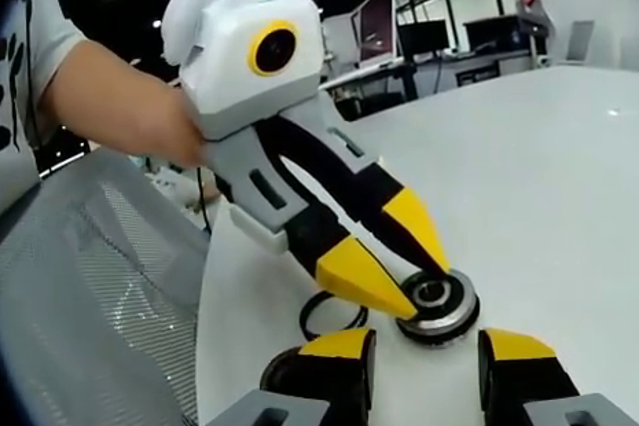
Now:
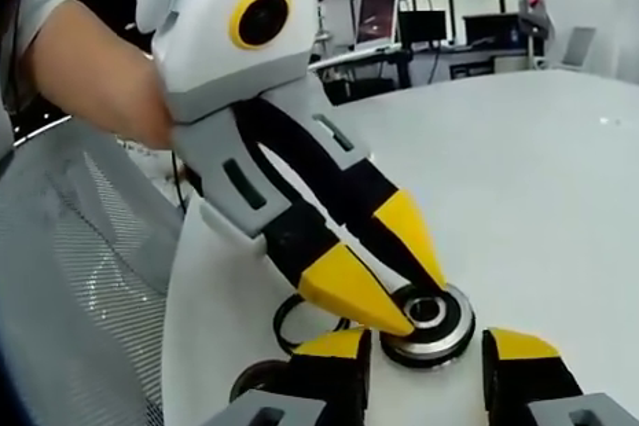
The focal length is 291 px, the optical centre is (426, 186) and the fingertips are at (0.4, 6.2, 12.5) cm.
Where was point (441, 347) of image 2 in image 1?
[446, 322]
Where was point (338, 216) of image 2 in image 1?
[353, 213]
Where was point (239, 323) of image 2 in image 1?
[269, 321]
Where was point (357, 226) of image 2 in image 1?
[369, 220]
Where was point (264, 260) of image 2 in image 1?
[286, 255]
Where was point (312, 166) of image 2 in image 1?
[327, 172]
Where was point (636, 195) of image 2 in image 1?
[636, 178]
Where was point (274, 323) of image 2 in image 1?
[300, 320]
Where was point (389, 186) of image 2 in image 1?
[396, 184]
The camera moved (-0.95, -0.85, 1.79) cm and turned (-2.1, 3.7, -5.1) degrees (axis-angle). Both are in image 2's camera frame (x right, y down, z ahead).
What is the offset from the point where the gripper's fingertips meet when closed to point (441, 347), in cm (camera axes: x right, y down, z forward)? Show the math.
Same point in image 1: (446, 322)
Lens distortion: too large to triangulate
Estimated depth ≈ 10.7 cm
Right of the camera ≈ 0.6 cm
Down from the camera ≈ 6.6 cm
Offset = (right, down, depth) − fingertips = (0.6, 6.6, 10.7) − (0.4, 6.2, 12.5) = (0.2, 0.4, -1.8) cm
Between the fingers? yes
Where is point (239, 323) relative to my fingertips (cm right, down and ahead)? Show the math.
Same point in image 1: (269, 321)
Lens distortion: too large to triangulate
Estimated depth ≈ 13.3 cm
Right of the camera ≈ -11.1 cm
Down from the camera ≈ 8.1 cm
Offset = (right, down, depth) − fingertips = (-11.1, 8.1, 13.3) − (0.4, 6.2, 12.5) = (-11.5, 1.9, 0.8) cm
Between the fingers? no
